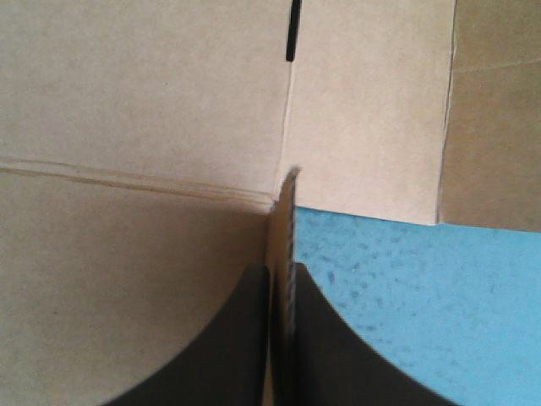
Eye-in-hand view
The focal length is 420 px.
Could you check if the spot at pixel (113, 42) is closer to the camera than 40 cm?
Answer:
Yes.
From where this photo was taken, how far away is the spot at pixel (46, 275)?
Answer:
Approximately 16.4 cm.
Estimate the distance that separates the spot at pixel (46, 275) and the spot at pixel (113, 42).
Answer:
Approximately 9.8 cm.
